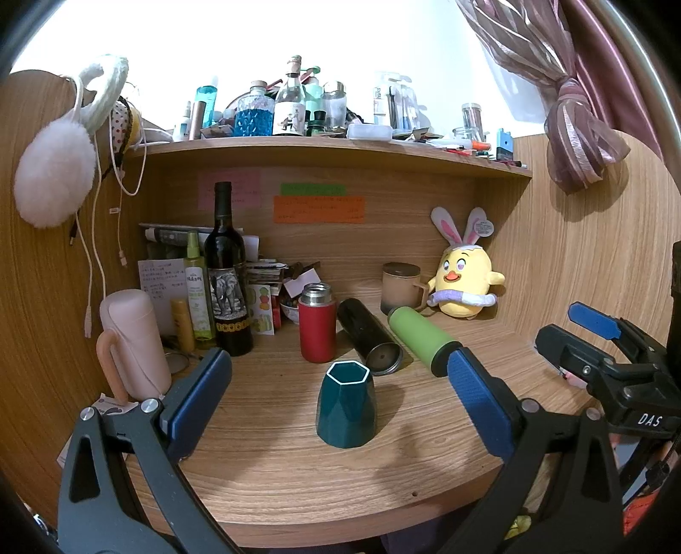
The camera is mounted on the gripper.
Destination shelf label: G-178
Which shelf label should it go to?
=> Shelf label G-178
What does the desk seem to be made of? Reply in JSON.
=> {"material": "wood or wood-look laminate"}
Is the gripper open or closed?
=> The gripper is open.
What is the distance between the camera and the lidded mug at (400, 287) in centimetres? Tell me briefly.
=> The camera is 57.5cm from the lidded mug at (400, 287).
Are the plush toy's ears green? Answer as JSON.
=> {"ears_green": false, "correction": "The plush toy's ears are pink and white."}
